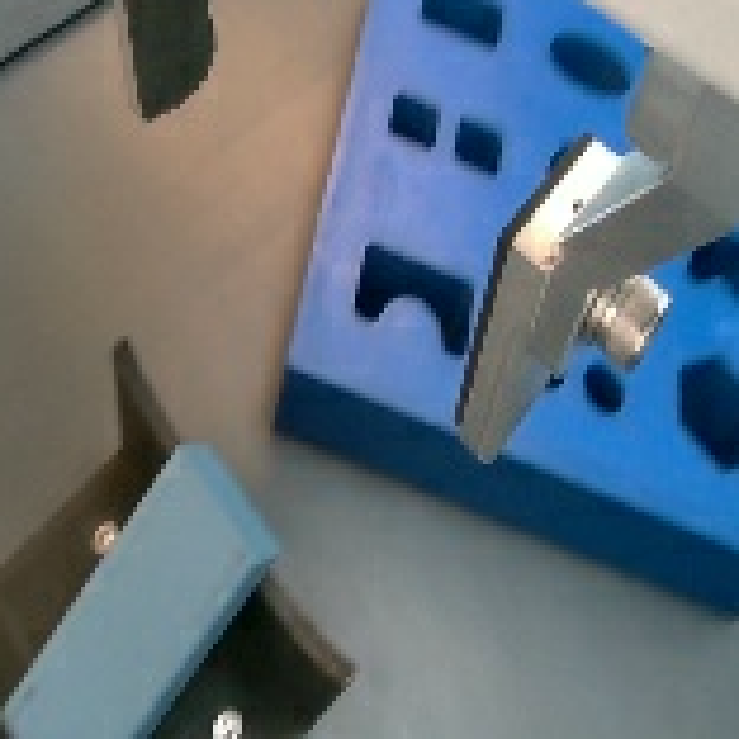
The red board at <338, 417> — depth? I don't see a red board.
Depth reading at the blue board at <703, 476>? Depth: 0.332 m.
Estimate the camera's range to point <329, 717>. Looks like 0.305 m.
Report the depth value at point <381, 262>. Point <381, 262> sits about 0.342 m away.
